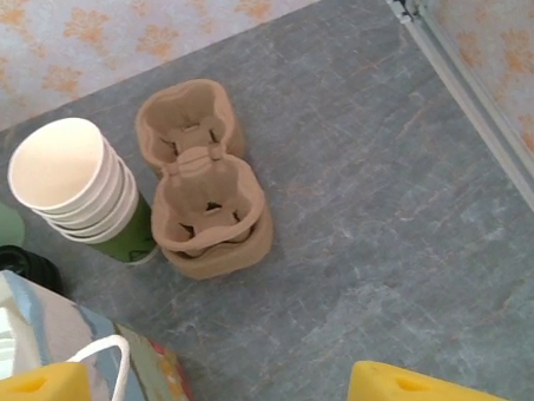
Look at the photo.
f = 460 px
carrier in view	Y
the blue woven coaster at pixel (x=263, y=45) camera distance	blue woven coaster not visible
